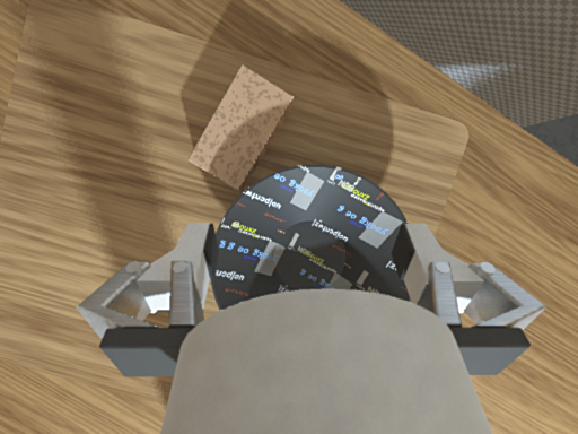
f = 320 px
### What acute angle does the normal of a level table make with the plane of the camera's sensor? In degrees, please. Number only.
84

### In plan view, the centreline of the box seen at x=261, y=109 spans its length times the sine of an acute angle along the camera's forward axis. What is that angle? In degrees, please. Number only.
59

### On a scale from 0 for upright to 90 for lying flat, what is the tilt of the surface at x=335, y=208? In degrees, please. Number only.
46

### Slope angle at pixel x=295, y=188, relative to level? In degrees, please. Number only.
45

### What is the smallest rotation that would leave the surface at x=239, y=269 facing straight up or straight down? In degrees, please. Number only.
44

